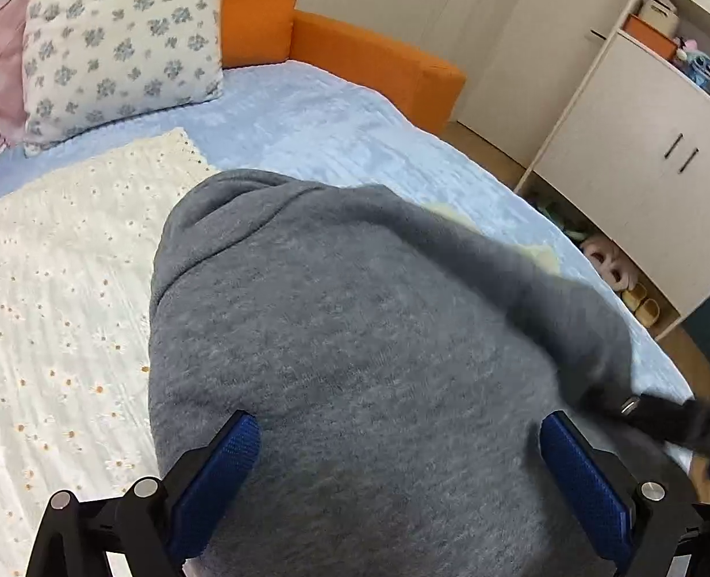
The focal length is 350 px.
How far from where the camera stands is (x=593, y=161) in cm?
112.3

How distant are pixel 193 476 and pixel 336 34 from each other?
2.704ft

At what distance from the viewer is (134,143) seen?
1.325ft

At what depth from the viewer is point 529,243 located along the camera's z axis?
397 millimetres

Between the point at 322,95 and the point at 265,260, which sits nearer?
the point at 265,260

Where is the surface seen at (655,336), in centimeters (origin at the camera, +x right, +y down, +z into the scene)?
(132.0, 18.4, 114.9)

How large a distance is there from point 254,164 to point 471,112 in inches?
76.88

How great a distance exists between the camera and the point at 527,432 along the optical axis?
0.347 feet

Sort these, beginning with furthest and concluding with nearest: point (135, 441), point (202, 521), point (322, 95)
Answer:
1. point (322, 95)
2. point (135, 441)
3. point (202, 521)

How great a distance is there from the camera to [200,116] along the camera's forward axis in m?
0.498

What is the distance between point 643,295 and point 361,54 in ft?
4.867

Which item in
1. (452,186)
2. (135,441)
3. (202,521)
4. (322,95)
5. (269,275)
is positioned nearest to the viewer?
(202,521)

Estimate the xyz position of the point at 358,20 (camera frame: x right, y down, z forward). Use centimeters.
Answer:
(-2.7, -118.5, 124.5)

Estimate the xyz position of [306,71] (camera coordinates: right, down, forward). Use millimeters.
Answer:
(-119, -479, 677)

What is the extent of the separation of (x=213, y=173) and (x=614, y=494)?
435 millimetres

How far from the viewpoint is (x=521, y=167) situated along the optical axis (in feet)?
5.967

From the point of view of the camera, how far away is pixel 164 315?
0.378 ft

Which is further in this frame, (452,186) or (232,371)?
(452,186)

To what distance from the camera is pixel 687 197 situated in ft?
2.791

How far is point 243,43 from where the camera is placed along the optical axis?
625 mm

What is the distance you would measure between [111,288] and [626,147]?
5.000ft

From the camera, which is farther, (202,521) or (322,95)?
(322,95)

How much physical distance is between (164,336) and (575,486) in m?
0.138
